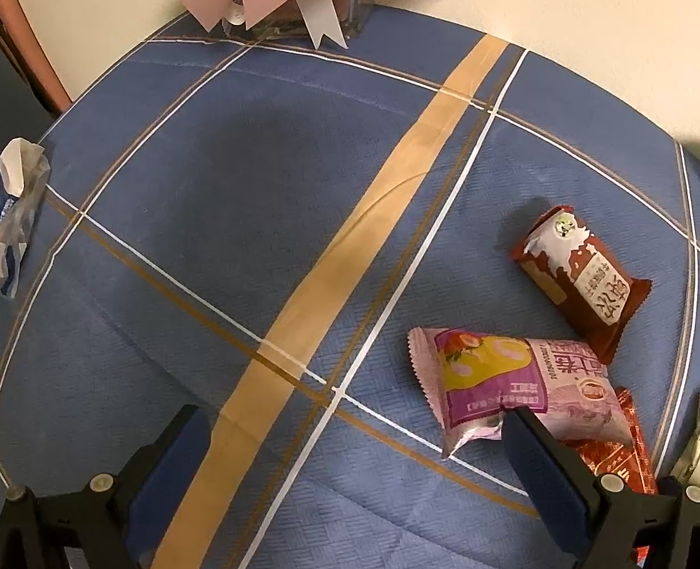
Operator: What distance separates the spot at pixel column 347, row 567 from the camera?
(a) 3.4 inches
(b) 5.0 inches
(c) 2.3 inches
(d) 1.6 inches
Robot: (b) 5.0 inches
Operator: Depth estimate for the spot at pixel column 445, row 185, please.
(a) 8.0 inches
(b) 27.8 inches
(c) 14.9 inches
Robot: (a) 8.0 inches
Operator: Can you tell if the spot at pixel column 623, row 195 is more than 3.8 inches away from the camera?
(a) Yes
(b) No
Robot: (a) Yes
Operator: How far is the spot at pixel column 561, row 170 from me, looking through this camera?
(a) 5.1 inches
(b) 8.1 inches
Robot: (b) 8.1 inches
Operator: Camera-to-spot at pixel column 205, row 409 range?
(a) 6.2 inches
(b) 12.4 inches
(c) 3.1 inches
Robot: (a) 6.2 inches
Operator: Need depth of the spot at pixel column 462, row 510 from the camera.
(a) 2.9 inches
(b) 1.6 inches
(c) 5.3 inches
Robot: (c) 5.3 inches
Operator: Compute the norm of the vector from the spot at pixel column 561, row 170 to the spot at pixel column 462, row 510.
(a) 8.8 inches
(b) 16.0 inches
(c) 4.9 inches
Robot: (a) 8.8 inches
